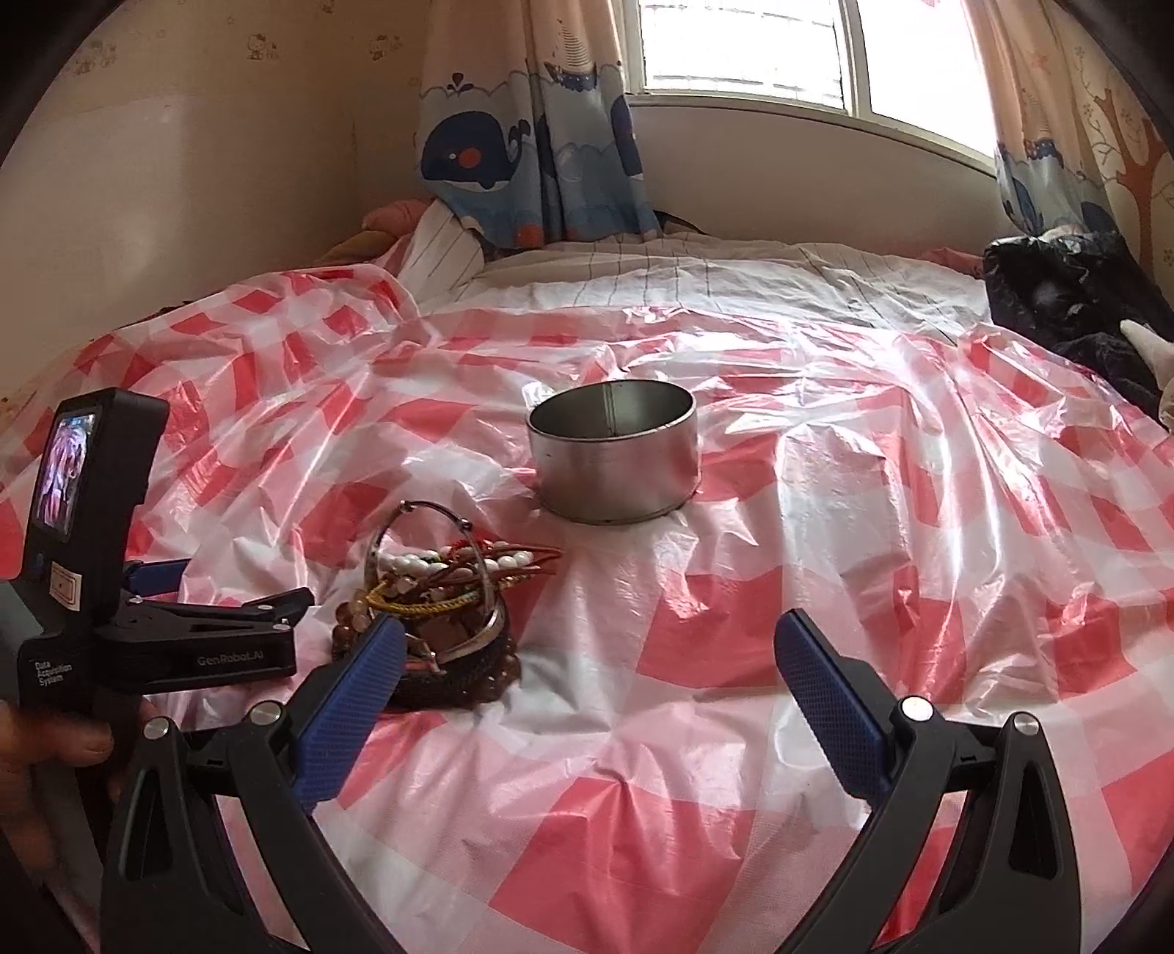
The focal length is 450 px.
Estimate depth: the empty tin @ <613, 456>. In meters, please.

Roughly 0.219 m.

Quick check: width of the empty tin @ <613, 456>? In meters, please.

Probably around 0.092 m.

